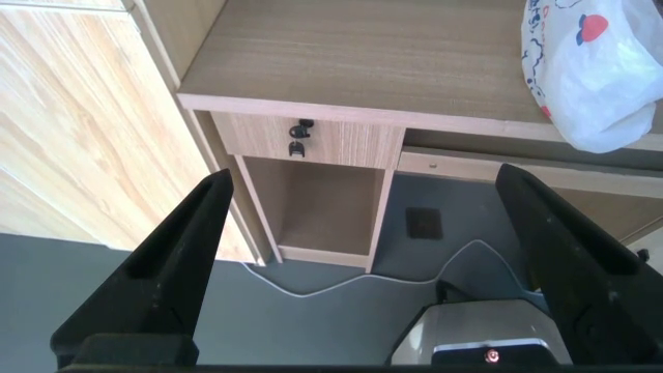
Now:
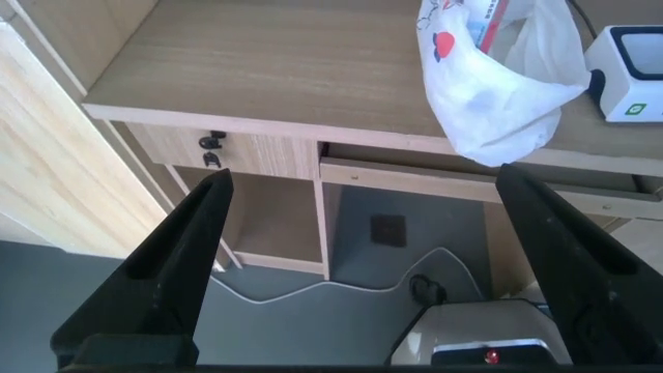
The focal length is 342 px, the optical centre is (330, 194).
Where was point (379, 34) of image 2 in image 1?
[456, 26]
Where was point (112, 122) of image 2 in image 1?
[195, 112]
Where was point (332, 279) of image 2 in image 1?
[372, 272]
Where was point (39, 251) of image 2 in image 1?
[77, 248]
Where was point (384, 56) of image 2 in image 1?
[465, 46]
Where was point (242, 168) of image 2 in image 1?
[320, 158]
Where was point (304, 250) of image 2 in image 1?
[350, 243]
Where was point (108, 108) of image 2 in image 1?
[202, 97]
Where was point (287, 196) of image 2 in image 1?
[327, 190]
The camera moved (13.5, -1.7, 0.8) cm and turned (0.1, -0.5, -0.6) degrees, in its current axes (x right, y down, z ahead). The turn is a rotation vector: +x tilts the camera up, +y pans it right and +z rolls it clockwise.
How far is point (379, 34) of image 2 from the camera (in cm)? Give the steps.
Match in image 1: (456, 26)
Lens distortion: small
Corrected for the turn = (456, 26) rotated by (-0.1, 0.5, 0.6) degrees = (461, 28)
Disparity in x = 461 - 379 = 82 px
Pixels from centre = 461 - 330 = 131 px
Depth = (focal length * move right - pixels from centre * move ahead) / disparity = (342 * 13.5 - 131 * 0.8) / 82 = (4617 - 104.8) / 82 = 4512.2 / 82 = 55.0 cm
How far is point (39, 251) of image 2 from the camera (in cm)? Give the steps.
Match in image 1: (77, 248)
Lens distortion: small
Corrected for the turn = (77, 248) rotated by (-0.1, 0.5, 0.6) degrees = (81, 246)
Disparity in x = 81 - 39 = 42 px
Pixels from centre = 81 - 330 = -249 px
Depth = (focal length * move right - pixels from centre * move ahead) / disparity = (342 * 13.5 - (-249) * 0.8) / 42 = (4617 - (-199.2)) / 42 = 4816.2 / 42 = 114.7 cm
